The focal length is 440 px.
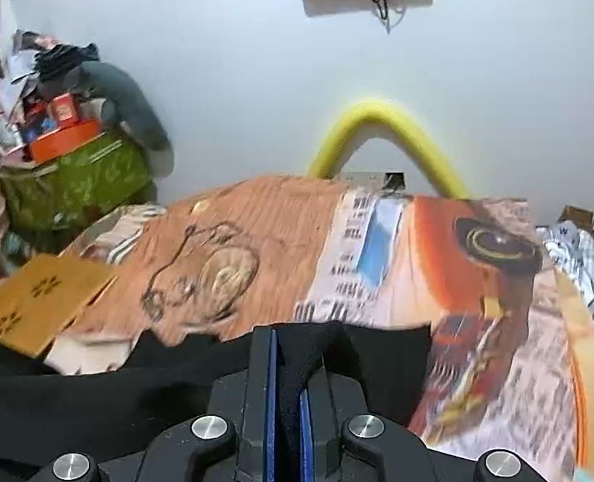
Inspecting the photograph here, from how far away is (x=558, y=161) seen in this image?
124.5cm

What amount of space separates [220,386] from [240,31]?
151.2cm

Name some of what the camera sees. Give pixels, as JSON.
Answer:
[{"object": "garment", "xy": [21, 389]}]

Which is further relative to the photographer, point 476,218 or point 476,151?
point 476,151

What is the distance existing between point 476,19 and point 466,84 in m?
0.213

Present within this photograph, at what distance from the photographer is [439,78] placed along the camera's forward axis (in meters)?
1.256

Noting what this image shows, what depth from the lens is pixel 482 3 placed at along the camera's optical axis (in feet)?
3.543

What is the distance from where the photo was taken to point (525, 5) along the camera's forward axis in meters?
1.031

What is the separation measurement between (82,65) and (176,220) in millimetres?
1035

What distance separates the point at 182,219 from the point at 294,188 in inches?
8.82

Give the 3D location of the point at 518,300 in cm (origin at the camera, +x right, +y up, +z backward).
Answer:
(28.5, -7.6, -51.1)

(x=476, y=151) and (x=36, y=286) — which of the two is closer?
(x=36, y=286)

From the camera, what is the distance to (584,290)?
52.9 centimetres

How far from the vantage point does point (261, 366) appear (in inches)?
3.93

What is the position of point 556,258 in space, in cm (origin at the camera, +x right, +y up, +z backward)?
(38.4, -2.7, -57.0)

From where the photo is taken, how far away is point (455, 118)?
51.41 inches

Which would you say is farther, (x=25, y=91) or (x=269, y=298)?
(x=25, y=91)

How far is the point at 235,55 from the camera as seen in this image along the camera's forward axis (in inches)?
56.86
